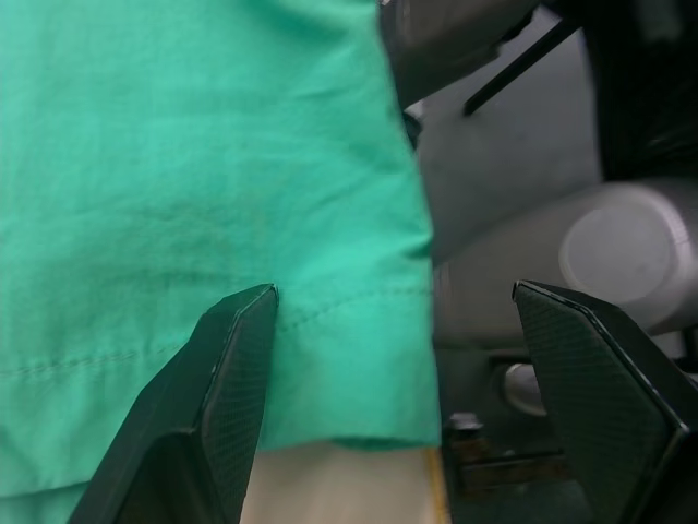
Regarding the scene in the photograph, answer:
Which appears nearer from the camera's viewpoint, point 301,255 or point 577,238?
point 301,255

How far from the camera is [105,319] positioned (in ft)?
0.29

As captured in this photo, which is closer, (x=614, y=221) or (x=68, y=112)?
(x=68, y=112)

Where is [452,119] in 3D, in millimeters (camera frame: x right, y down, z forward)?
(205, -284, 848)

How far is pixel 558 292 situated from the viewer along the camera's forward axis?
0.09 m

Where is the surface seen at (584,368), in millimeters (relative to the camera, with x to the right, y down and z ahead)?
(43, 19, 77)

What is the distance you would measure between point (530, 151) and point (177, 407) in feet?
2.93

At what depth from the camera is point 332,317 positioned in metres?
0.10

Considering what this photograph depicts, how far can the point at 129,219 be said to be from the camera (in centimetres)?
9.4

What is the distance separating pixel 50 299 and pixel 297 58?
0.08 m

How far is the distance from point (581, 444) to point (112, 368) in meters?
0.09

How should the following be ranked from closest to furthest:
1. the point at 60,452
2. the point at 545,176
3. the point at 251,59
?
the point at 60,452 → the point at 251,59 → the point at 545,176

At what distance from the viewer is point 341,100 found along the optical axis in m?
0.11

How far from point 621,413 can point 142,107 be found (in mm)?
117

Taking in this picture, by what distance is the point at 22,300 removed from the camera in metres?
0.08

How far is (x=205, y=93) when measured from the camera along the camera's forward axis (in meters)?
0.11

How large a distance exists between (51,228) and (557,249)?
262mm

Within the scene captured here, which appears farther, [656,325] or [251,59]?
[656,325]

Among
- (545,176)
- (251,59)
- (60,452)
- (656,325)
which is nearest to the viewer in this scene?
(60,452)

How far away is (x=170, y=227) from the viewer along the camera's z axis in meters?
0.10

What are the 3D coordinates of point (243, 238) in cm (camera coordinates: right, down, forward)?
(-2.5, -0.6, 10.4)

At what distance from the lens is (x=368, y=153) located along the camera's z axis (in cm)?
11.0

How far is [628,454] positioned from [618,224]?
0.691ft
